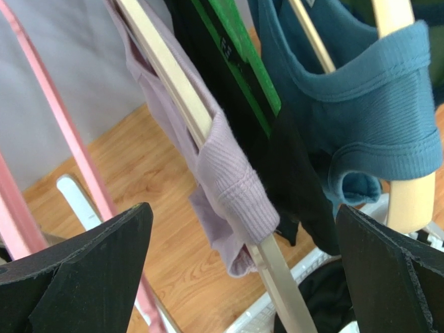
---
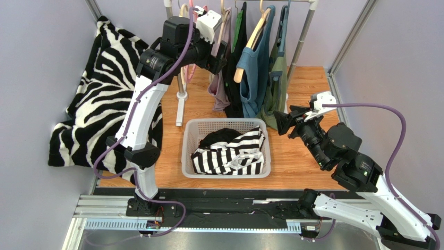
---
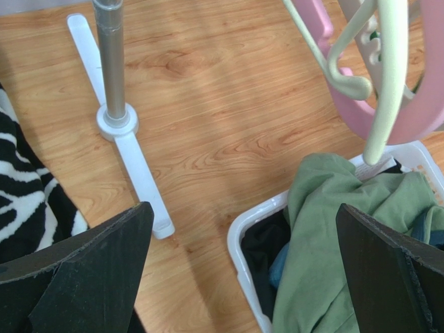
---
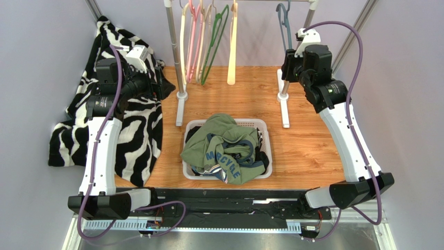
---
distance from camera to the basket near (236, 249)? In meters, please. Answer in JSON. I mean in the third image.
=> {"answer_m": 0.388}
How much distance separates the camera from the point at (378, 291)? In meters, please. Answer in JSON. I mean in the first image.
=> {"answer_m": 0.097}
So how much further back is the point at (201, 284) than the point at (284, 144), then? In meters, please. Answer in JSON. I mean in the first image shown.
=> {"answer_m": 0.354}
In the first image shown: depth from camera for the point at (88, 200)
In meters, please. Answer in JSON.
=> {"answer_m": 0.611}
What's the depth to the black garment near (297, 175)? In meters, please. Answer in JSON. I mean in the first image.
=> {"answer_m": 0.198}
